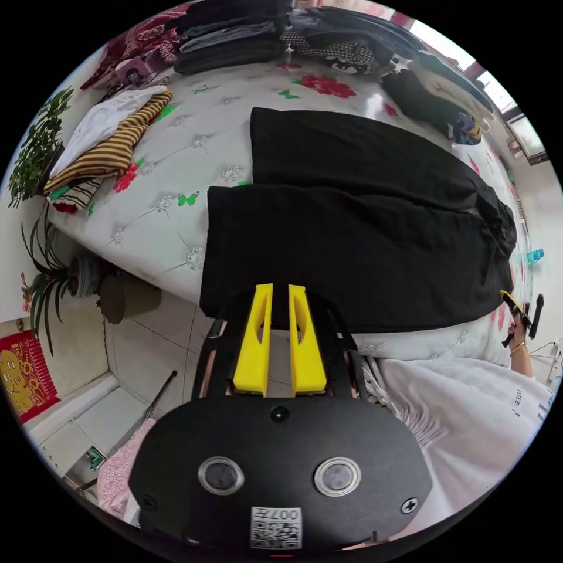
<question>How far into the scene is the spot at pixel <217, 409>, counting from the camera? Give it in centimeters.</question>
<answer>4.5</answer>
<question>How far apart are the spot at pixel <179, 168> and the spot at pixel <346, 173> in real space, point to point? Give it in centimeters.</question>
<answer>28.4</answer>
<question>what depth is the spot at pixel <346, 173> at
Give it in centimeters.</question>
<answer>21.8</answer>
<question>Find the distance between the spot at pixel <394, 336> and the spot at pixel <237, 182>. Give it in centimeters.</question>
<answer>35.1</answer>
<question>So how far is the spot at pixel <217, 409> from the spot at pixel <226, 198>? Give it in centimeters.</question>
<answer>23.2</answer>
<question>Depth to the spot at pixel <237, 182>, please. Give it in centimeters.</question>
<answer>21.6</answer>
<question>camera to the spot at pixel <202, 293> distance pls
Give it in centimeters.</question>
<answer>20.7</answer>
